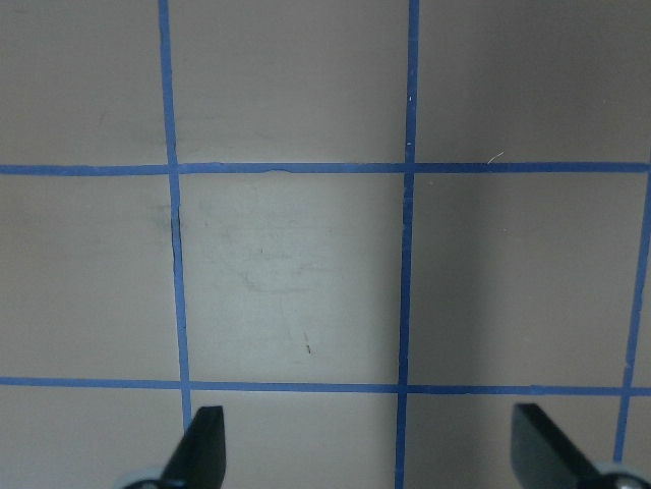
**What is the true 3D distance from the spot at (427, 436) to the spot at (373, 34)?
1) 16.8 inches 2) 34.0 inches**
1

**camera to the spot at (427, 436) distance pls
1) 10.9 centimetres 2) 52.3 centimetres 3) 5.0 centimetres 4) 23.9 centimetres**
2

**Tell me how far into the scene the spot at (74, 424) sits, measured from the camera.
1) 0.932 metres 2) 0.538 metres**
2

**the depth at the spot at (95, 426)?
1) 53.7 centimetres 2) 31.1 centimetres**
1

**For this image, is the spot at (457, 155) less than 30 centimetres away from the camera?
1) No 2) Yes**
1

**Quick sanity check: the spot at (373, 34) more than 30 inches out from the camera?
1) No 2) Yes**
1

